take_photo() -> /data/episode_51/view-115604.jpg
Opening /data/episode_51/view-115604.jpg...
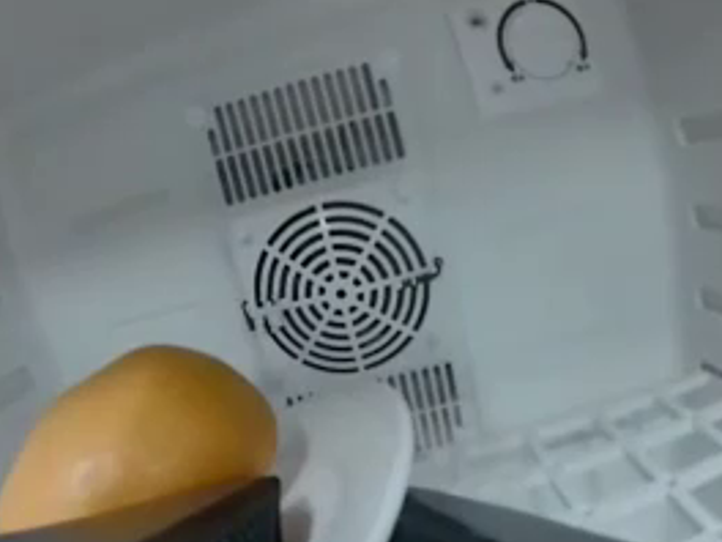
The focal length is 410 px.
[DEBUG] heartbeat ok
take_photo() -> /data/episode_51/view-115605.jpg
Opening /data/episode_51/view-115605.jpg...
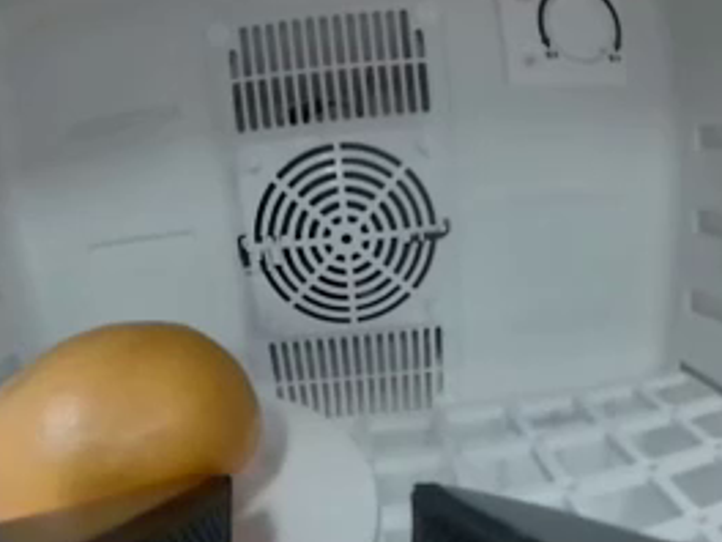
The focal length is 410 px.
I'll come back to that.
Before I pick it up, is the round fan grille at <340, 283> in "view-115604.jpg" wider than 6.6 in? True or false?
False.
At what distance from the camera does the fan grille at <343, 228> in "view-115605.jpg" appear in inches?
Roughly 7.0 in.
